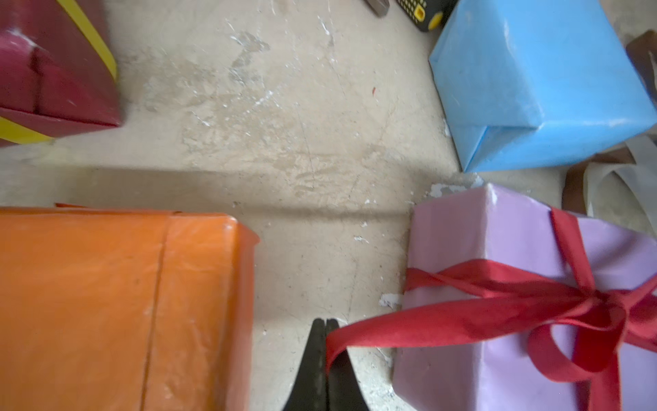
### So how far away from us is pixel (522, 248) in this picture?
Relative to the camera, pixel (522, 248) sits at a depth of 0.131 m.

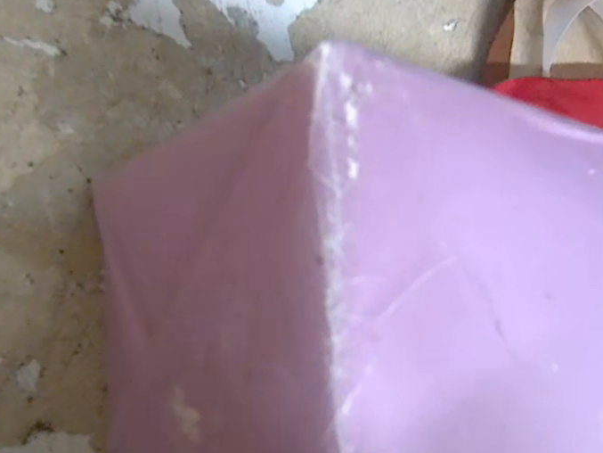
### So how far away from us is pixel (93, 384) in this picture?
Relative to the camera, pixel (93, 384) sits at a depth of 0.126 m.

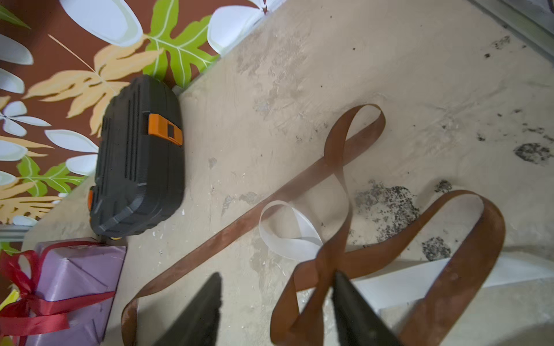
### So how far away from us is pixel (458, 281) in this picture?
Relative to the camera, pixel (458, 281) sits at a depth of 0.138 m.

